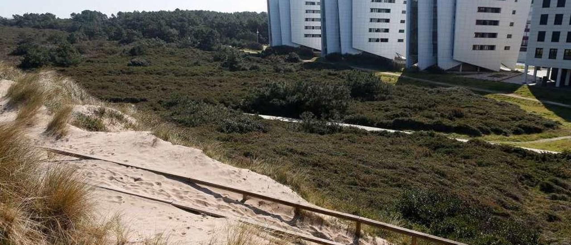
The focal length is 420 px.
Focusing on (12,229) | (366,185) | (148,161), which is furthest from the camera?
(366,185)

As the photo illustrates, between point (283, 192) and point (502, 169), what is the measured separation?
12.3m

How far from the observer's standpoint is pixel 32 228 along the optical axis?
5.09 metres

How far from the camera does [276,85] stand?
32.1m

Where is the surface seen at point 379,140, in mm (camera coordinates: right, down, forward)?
(5173, 995, 23281)

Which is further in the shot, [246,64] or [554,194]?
[246,64]

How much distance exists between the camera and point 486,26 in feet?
174

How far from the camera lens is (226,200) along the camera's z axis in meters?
9.34

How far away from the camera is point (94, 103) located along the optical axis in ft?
59.7

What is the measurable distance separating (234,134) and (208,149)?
7918 millimetres

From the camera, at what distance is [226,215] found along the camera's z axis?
26.7 feet

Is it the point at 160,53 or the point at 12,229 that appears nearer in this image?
the point at 12,229

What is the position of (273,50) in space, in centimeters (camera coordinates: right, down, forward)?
(-220, -1283, 7575)

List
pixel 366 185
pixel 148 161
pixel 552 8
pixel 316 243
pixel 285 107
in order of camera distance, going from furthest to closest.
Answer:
pixel 552 8, pixel 285 107, pixel 366 185, pixel 148 161, pixel 316 243

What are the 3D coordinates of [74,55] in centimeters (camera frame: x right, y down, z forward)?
(-2567, -818, 5147)

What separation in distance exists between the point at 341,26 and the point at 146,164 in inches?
2387

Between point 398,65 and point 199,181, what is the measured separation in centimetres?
5497

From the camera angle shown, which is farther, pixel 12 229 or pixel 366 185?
pixel 366 185

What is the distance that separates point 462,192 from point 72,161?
12123 mm

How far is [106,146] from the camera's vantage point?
39.7 ft

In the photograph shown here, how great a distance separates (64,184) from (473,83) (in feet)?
153

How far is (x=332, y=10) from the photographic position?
69.6 m

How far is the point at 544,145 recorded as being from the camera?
24734 mm
